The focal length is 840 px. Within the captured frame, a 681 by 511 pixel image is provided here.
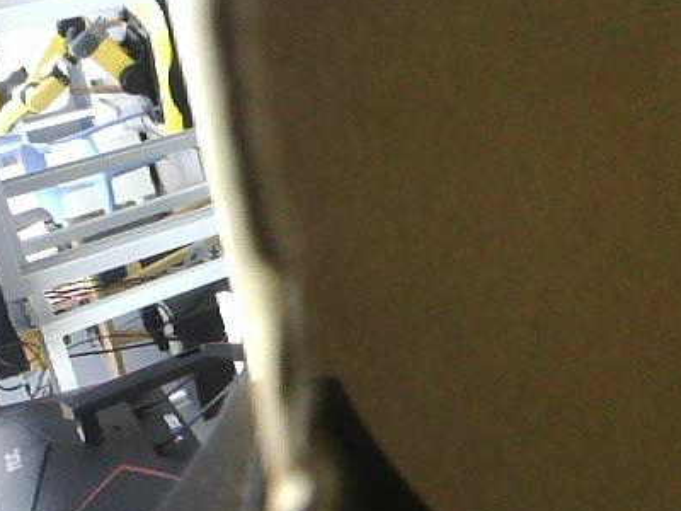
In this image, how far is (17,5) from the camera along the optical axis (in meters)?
2.17

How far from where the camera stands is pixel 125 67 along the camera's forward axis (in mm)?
4322

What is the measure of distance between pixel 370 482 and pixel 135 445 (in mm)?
1620

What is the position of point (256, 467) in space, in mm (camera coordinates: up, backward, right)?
(-23, -92, -9)

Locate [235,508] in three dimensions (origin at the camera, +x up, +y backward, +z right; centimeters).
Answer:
(-2.5, -8.4, -1.0)

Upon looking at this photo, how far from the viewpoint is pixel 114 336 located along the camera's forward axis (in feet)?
9.34

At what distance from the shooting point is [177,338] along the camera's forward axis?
101.30 inches

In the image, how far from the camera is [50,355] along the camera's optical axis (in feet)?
7.25

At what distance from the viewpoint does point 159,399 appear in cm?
181.0

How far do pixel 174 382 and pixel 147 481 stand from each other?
36.6cm

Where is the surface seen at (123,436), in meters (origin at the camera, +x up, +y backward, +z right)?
(-0.357, -1.652, -0.428)

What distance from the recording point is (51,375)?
2.24 m

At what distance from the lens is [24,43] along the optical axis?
448.3cm

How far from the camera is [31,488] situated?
154.6 centimetres
